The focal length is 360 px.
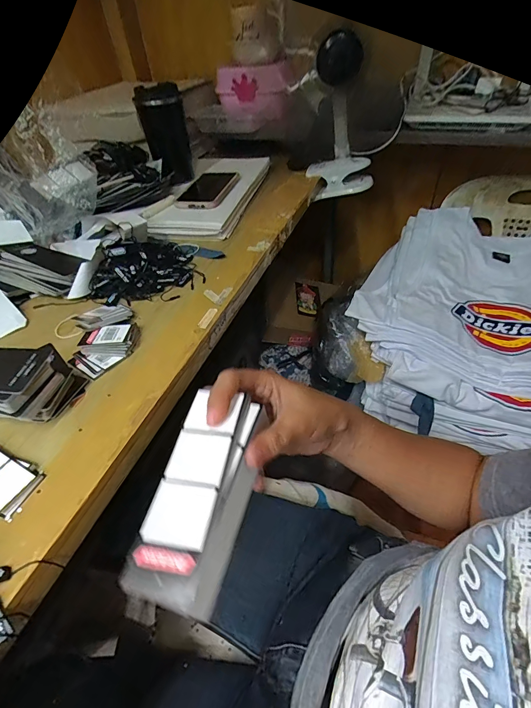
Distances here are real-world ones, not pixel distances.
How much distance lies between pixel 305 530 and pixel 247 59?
3.213 ft

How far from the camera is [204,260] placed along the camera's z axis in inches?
20.77

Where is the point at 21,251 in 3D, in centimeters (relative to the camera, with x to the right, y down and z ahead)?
(-32.7, -13.7, 48.1)

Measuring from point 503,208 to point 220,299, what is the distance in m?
0.821

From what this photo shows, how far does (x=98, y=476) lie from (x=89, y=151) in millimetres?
671

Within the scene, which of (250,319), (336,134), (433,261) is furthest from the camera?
(250,319)

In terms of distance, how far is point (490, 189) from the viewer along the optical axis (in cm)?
85.3

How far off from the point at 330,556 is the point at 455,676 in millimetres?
234

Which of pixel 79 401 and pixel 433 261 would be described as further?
pixel 433 261

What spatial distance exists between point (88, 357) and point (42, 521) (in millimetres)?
173

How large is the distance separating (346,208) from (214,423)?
81.8cm

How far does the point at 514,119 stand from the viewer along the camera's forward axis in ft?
2.191

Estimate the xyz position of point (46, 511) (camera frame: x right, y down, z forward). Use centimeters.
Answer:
(-16.5, 11.8, 27.0)

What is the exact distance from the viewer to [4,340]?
426mm

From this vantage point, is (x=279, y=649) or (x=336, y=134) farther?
(x=336, y=134)

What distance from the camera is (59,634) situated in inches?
33.06

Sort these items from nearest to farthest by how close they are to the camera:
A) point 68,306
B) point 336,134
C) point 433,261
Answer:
point 68,306
point 336,134
point 433,261

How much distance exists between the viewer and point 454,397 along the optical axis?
2.378 feet

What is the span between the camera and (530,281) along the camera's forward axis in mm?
814

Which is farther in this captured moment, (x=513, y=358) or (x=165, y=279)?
(x=513, y=358)

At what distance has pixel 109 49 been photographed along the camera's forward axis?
3.108 ft

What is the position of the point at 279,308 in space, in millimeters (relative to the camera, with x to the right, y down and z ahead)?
(39, -127, 1006)

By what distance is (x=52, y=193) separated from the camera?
46.2cm
